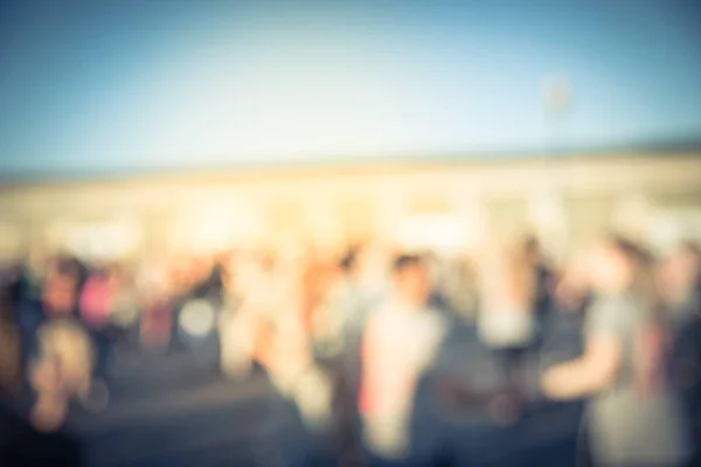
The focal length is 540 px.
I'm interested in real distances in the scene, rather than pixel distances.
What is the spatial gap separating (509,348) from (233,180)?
576 inches

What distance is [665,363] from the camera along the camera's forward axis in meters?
2.45

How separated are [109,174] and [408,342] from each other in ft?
63.6

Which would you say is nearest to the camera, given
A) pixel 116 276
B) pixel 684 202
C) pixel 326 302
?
pixel 326 302

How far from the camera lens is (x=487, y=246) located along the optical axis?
1728 centimetres

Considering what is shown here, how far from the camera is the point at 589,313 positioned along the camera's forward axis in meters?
2.59

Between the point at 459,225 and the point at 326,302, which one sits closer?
the point at 326,302

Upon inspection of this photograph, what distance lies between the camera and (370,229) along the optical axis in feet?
58.7

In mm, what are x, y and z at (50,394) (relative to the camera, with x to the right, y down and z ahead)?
(-2967, 1591, 5367)

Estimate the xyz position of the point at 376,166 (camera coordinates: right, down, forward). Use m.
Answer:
(0.90, -2.30, 18.56)

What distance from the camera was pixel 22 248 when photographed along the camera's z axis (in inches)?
723

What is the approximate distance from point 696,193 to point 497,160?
6.19 metres

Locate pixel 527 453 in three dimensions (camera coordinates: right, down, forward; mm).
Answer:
(1347, 1676, 4125)

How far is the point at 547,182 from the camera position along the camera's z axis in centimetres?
1836

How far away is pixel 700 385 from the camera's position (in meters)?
5.36

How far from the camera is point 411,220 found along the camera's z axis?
1767 cm

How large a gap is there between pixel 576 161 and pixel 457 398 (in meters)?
18.1

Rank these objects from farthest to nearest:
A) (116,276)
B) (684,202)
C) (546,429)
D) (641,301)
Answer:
(684,202) > (116,276) > (546,429) > (641,301)

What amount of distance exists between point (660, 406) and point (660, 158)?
1824cm

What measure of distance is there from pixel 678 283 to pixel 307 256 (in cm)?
453

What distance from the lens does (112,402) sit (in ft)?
20.0

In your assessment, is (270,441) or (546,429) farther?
(546,429)

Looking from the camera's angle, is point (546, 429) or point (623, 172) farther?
point (623, 172)
